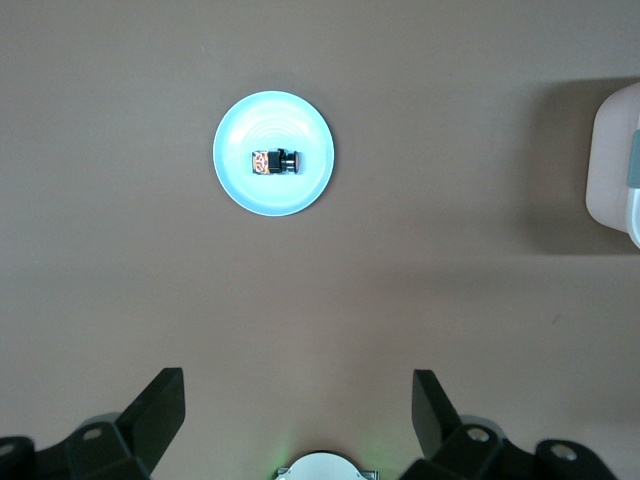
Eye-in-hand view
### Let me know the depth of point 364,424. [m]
0.691

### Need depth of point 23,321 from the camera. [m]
0.699

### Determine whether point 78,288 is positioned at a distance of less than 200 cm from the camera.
yep

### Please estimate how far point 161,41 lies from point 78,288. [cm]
43.8

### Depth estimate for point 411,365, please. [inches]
26.0

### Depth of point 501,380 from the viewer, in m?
0.653

